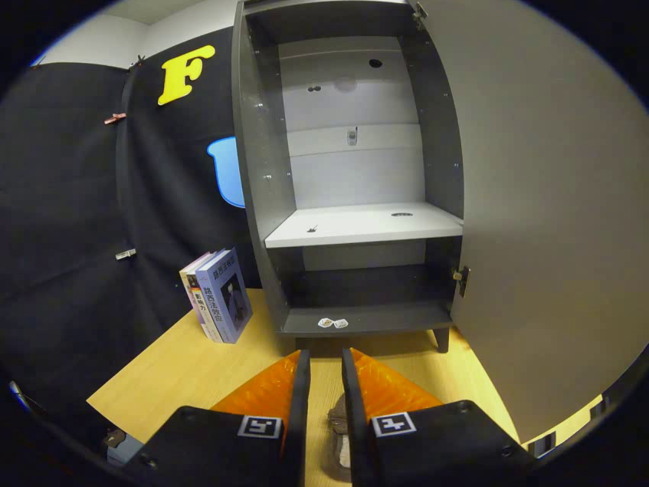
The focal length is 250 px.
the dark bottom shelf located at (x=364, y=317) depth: 46 centimetres
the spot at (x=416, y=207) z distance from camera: 55 centimetres
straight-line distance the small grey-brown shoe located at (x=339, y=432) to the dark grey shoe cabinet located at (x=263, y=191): 50 centimetres
